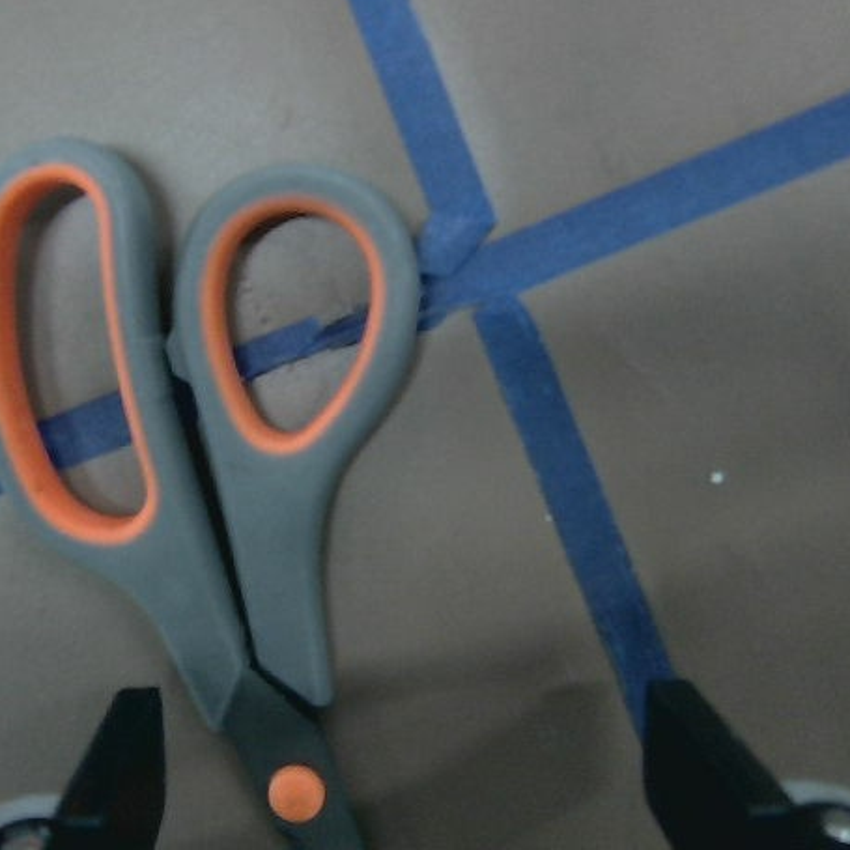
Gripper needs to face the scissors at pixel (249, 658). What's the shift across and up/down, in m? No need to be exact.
left: 0.03 meters, then up: 0.01 meters
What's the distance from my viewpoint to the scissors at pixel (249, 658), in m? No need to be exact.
0.16 meters
